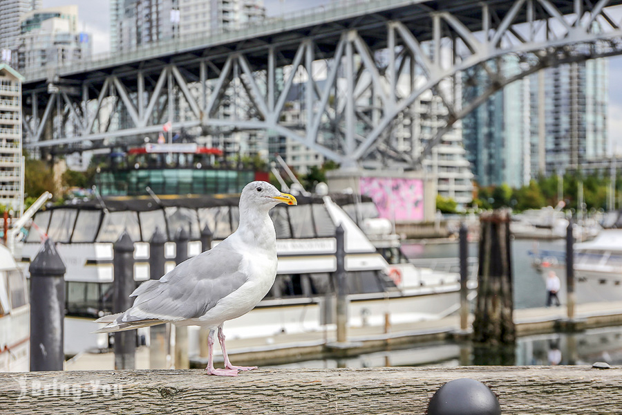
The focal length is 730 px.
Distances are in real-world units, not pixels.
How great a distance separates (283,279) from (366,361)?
295 cm

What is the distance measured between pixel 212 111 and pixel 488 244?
3047 centimetres

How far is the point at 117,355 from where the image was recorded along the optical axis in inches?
395

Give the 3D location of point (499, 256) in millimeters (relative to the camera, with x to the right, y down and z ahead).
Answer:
(4370, 1147, 17031)

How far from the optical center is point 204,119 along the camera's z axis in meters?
40.9

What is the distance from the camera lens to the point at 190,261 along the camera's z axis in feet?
12.7

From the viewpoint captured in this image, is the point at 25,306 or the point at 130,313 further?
the point at 25,306

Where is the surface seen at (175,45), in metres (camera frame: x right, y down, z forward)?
(-3.91, -4.65, 21.14)

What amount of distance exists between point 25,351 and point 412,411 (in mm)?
8403

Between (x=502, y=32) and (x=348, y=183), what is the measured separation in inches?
521

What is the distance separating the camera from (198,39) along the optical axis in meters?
29.8

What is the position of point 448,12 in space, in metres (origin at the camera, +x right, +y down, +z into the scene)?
(7.47, -10.59, 39.97)

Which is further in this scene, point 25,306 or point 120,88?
point 120,88

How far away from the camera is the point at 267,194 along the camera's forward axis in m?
3.72

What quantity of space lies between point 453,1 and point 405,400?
38.1m

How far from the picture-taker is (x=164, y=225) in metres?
17.2

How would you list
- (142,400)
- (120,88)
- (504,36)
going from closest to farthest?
(142,400) → (120,88) → (504,36)

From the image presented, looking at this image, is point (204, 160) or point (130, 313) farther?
point (204, 160)

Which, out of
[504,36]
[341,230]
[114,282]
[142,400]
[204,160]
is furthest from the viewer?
[504,36]

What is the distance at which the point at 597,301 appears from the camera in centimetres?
2647

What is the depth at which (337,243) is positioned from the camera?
52.1 ft

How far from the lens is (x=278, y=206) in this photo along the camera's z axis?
18.4 metres

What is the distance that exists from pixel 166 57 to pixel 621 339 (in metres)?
16.4
